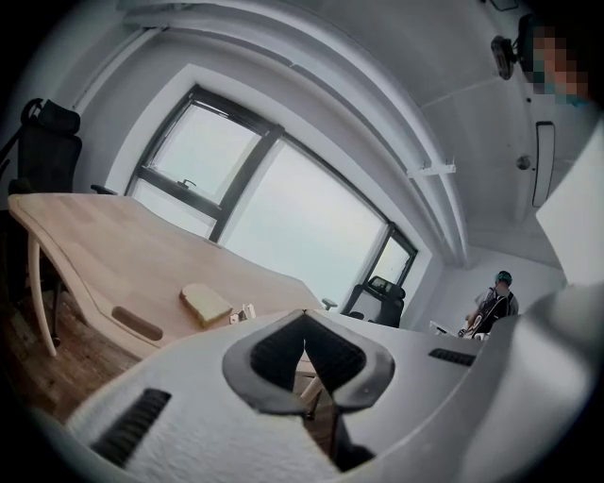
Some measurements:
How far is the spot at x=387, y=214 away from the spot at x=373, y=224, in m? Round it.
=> Approximately 0.21m
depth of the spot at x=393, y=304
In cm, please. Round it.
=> Approximately 122cm
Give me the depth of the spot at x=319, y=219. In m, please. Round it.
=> Approximately 1.44m
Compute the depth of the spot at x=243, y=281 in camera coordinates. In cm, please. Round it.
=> Approximately 59cm
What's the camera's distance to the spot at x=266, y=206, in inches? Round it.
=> Approximately 49in
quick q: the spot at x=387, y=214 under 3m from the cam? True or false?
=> True
